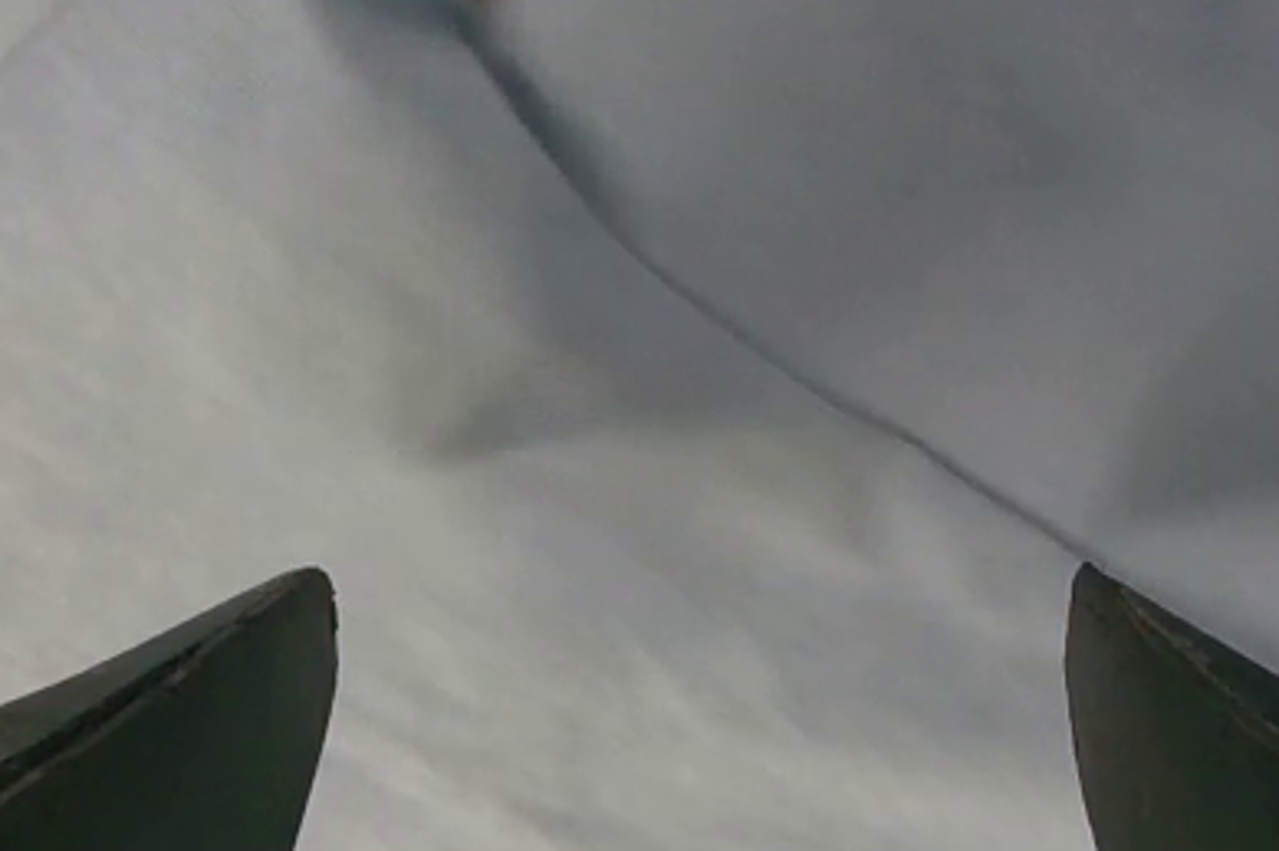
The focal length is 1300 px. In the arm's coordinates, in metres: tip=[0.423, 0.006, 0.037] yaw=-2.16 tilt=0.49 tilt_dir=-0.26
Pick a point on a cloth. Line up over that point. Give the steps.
Cloth: pixel (748, 418)
Spot straight below the gripper: (729, 516)
Offset right in the image: about 0.003 m
Offset up in the image: about 0.014 m
Image right, in the arm's axes = (cos(yaw), sin(yaw)) = (cos(-2.16), sin(-2.16)) = (-0.556, -0.831)
Image up, in the arm's axes = (-sin(yaw), cos(yaw)) = (0.831, -0.556)
Move = offset right * image right + offset up * image up = 0.003 * (-0.556, -0.831) + 0.014 * (0.831, -0.556) = (0.010, -0.010) m
Goal = tip + move = (0.423, 0.006) + (0.010, -0.010) = (0.433, -0.004) m
Length of the move = sqrt(0.010^2 + (-0.010)^2) = 0.014 m
Lined up before moving (within 0.02 m)? 0.014 < 0.02, so yes
